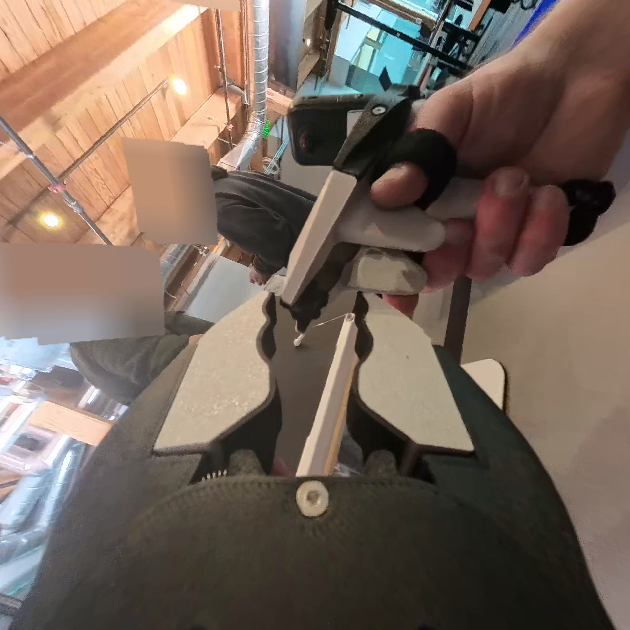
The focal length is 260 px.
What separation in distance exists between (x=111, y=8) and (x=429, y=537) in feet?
12.670

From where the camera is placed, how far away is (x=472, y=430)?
0.212ft

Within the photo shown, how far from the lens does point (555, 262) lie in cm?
29.0

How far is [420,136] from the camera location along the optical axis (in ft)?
0.375

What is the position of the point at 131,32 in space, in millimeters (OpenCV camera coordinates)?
(-1530, -2349, 2199)

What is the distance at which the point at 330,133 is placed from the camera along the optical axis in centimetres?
19.7

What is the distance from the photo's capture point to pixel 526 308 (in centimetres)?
30.4

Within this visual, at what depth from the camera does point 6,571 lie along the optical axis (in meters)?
2.312

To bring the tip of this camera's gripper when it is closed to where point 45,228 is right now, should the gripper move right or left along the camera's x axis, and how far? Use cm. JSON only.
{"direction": "left", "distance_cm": 248.5}

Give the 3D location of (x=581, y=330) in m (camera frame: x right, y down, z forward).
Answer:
(0.236, 0.014, 0.234)

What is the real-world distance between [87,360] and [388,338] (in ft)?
4.451

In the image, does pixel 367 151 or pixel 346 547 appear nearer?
pixel 346 547

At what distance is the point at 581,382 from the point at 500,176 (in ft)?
0.665

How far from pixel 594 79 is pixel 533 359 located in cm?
23.2

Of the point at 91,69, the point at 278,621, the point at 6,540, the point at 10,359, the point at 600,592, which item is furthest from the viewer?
the point at 6,540

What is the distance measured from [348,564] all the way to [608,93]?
207 mm

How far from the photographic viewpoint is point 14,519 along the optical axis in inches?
93.38

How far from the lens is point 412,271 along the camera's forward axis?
5.80 inches

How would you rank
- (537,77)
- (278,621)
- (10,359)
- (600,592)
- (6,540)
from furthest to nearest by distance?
(6,540)
(10,359)
(600,592)
(537,77)
(278,621)

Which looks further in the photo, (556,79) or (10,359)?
(10,359)

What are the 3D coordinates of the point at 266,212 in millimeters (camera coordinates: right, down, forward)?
(-198, -420, 1079)

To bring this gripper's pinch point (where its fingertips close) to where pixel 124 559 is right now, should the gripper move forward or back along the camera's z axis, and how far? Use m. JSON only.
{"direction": "back", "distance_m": 0.101}

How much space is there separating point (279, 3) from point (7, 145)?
11.559ft

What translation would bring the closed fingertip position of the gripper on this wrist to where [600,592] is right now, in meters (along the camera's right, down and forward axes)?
(0.175, 0.181, 0.020)

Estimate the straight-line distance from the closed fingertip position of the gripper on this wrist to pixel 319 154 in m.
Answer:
0.135

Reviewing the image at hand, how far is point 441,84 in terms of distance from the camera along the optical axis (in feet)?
11.236

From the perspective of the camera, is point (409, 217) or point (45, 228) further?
point (45, 228)
